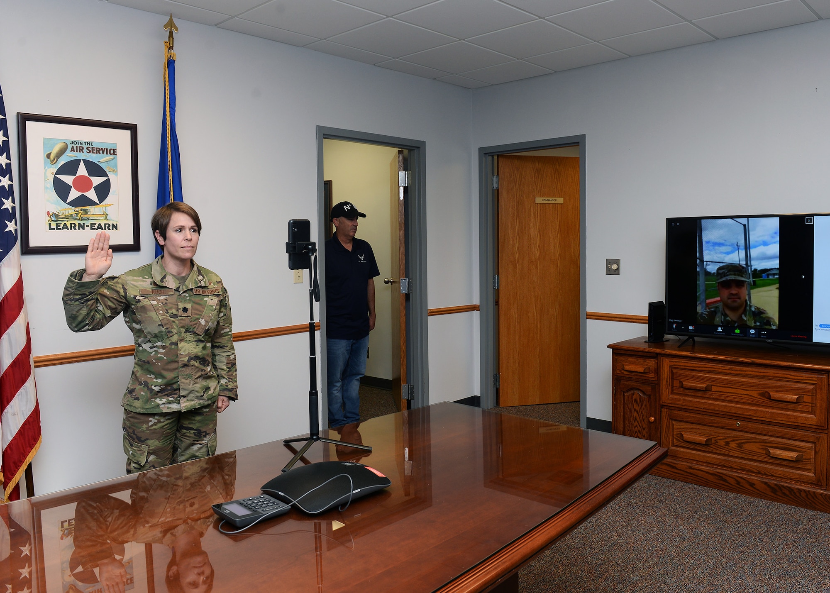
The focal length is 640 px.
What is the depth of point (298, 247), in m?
2.059
